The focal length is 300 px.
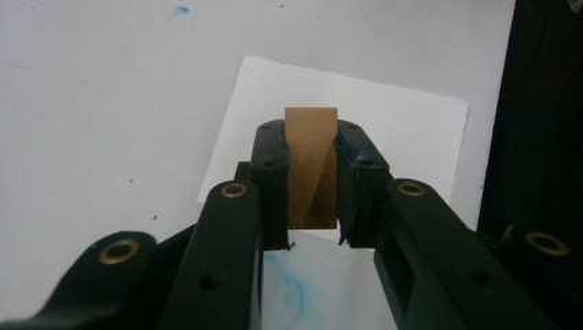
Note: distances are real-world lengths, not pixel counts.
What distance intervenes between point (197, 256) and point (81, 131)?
20.2cm

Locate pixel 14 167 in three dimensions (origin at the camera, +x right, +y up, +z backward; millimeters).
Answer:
(-193, -2, -207)

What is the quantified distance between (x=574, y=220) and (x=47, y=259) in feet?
1.016

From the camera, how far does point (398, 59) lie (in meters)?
0.191

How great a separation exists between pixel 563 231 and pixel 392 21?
15.8 cm

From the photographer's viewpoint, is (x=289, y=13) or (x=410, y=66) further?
(x=289, y=13)

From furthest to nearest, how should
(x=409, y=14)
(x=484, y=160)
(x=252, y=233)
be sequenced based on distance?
(x=409, y=14)
(x=484, y=160)
(x=252, y=233)

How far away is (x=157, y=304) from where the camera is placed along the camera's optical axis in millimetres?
60

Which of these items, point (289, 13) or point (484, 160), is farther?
point (289, 13)

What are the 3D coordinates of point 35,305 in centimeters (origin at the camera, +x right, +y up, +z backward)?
(-15.7, -8.7, -18.2)

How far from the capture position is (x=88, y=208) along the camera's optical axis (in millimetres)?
193

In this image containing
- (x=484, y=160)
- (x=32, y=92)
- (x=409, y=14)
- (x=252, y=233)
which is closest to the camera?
(x=252, y=233)

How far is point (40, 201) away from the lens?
0.198 meters

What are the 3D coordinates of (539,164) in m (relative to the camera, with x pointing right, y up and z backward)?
(0.141, 0.000, -0.167)

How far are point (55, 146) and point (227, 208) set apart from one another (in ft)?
0.671

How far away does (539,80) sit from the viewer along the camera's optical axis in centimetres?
17.8

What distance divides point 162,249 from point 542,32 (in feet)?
0.797

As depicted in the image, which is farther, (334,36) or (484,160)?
(334,36)

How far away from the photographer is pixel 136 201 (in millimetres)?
190

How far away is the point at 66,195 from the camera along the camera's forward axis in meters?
0.197

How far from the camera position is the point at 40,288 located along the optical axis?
0.184 m

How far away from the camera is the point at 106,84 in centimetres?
21.4

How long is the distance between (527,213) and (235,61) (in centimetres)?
19.9
